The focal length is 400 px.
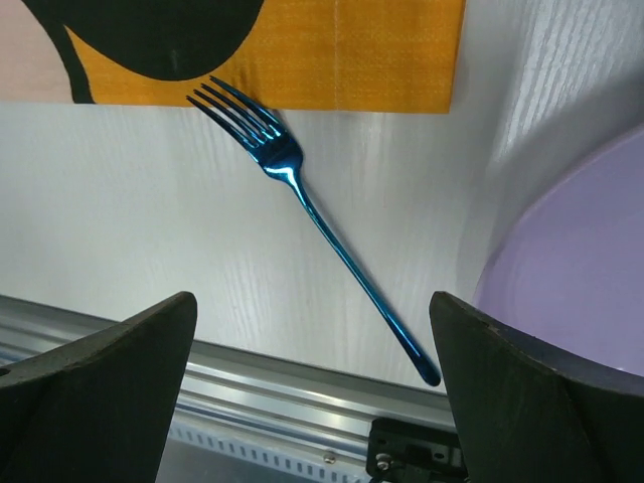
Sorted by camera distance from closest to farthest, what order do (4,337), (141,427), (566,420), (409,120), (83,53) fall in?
1. (566,420)
2. (141,427)
3. (409,120)
4. (83,53)
5. (4,337)

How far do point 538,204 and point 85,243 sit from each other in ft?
0.885

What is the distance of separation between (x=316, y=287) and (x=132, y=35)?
0.152 m

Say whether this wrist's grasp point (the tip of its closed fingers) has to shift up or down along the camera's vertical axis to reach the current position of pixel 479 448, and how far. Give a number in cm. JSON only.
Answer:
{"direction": "down", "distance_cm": 3.5}

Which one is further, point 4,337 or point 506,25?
point 4,337

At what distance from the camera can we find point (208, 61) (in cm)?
16.8

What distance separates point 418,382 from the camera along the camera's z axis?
25.2 centimetres

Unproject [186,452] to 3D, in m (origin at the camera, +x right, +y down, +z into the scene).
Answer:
(-0.140, 0.215, 0.404)

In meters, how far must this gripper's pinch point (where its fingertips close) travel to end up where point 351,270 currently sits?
0.063

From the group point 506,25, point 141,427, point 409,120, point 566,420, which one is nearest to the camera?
point 566,420

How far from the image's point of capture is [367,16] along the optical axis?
14.4 cm

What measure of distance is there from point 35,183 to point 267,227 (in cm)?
15.5

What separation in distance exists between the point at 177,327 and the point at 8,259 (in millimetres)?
258

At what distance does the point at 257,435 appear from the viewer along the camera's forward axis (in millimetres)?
343

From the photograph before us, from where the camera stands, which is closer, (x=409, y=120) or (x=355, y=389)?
(x=409, y=120)

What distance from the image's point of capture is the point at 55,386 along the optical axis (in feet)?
0.227

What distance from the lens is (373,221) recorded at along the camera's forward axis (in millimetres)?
193

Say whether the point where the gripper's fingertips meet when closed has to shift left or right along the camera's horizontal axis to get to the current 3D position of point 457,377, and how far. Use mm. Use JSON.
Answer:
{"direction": "right", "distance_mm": 46}

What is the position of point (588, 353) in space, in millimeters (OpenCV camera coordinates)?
(138, 56, 202)

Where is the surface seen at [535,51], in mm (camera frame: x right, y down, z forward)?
(75, -68, 137)

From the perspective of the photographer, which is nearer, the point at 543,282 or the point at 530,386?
the point at 530,386

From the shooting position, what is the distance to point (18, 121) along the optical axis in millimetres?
218

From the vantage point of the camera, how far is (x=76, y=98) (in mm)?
197

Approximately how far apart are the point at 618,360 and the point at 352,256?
14.6cm

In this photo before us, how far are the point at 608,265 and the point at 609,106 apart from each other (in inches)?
2.80

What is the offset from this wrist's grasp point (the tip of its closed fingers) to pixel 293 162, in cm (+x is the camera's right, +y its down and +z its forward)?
(-1.0, -5.9, 3.6)

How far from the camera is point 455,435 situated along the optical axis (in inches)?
10.57
